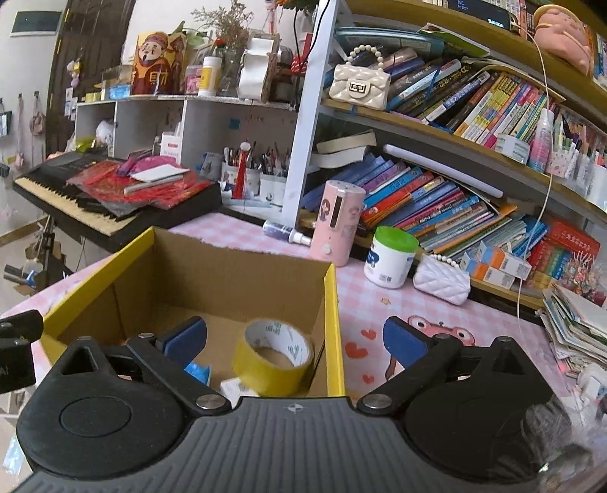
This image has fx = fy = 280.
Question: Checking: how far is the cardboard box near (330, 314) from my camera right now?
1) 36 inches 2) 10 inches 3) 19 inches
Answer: 2) 10 inches

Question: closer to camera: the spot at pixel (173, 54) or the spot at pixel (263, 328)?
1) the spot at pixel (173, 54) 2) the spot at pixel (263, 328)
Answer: 2) the spot at pixel (263, 328)

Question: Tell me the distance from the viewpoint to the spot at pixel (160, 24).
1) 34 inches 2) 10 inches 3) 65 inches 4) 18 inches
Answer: 1) 34 inches

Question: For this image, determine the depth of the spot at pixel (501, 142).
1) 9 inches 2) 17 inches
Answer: 2) 17 inches

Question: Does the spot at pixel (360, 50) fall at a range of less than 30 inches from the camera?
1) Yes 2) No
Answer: 1) Yes

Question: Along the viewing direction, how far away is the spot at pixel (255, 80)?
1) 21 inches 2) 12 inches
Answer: 1) 21 inches

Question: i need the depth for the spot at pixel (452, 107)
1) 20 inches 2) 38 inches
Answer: 1) 20 inches

